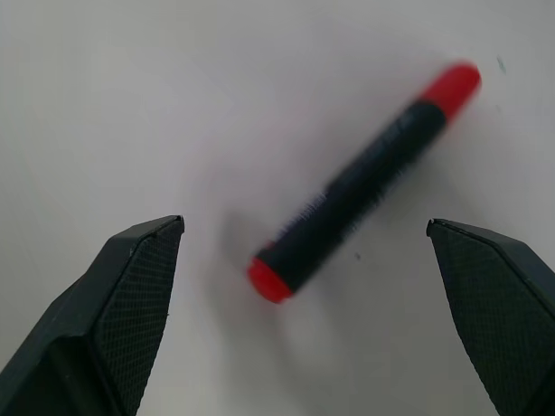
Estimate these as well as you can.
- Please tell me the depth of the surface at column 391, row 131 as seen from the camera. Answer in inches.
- about 5.1 in
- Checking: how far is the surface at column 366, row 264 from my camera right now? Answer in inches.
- about 4.9 in
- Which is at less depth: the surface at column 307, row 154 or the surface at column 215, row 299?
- the surface at column 215, row 299
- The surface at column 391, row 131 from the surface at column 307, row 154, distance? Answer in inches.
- about 1.3 in
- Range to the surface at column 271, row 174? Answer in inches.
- about 5.4 in
